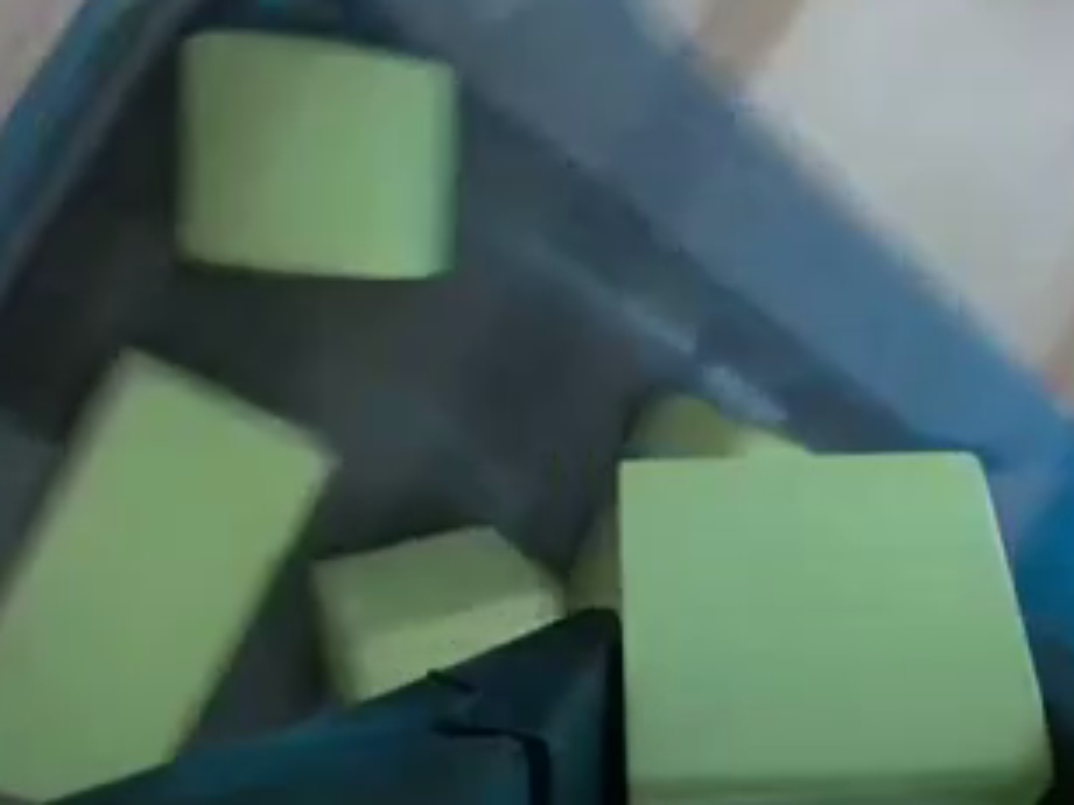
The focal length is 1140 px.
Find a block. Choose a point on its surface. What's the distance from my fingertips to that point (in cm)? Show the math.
Where the fingertips would meet: pixel (795, 673), depth: about 11.0 cm
Block: pixel (169, 519), depth: about 16.1 cm
Ahead = object depth - fingertip depth = 16.1 - 11.0 = 5.1 cm
Right of the fingertips: about -8.4 cm
Down from the fingertips: about -1.3 cm
Distance = sqrt(ahead^2 + right^2 + down^2) = sqrt(5.1^2 + (-8.4)^2 + (-1.3)^2) = 9.9 cm
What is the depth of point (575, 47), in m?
0.190
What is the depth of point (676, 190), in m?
0.208
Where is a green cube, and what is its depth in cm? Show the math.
Location: (316, 117)
Edges: (181, 149), (457, 163)
Span in pixels = sqrt((457 - 181)^2 + (163 - 149)^2) = 276 px
Physical span: about 3.7 cm
Distance = focal length * physical span / span in pixels = 1140 * 3.7 / 276 = 15.3 cm
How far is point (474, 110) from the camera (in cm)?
18.4
